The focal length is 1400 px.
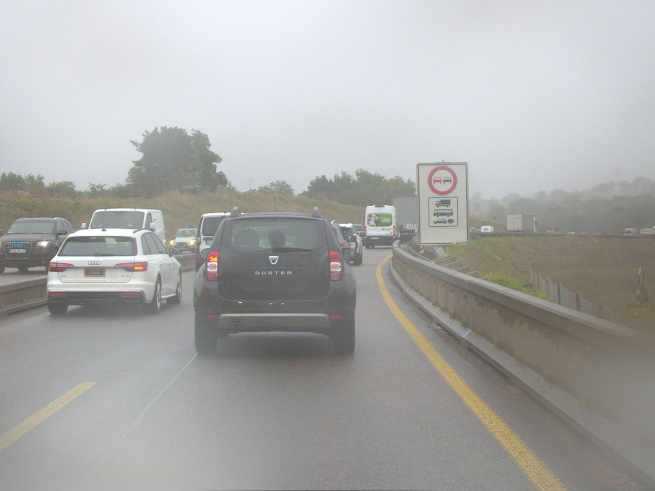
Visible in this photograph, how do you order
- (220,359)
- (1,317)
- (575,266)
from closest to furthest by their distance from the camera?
(220,359)
(1,317)
(575,266)

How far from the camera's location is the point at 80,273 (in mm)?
21934

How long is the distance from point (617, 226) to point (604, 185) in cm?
105

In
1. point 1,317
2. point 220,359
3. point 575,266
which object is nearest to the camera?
point 220,359

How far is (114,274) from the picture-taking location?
22.0 meters

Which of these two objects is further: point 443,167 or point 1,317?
point 443,167

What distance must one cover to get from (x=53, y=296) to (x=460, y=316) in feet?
22.8

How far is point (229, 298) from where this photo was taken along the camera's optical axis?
49.0ft

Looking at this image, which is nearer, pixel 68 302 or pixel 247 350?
pixel 247 350

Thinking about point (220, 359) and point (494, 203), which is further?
point (494, 203)

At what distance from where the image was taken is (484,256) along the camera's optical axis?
34.4 meters

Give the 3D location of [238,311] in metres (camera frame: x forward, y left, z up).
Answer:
(14.90, 0.94, -0.70)

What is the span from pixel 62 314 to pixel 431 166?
14.5 metres

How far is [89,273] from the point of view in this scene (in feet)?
71.9

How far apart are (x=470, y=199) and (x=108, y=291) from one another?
14.4 meters

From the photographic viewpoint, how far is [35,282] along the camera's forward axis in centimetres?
2183

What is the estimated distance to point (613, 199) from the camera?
111ft

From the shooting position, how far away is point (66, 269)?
22078mm

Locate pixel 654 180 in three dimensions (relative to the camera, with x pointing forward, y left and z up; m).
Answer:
(33.70, -7.84, 1.54)

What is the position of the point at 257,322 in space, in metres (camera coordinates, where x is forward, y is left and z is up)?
(14.91, 0.74, -0.81)

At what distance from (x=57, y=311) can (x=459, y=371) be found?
9667mm

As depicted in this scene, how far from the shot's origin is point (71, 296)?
71.9 feet

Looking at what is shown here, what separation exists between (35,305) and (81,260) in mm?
1009
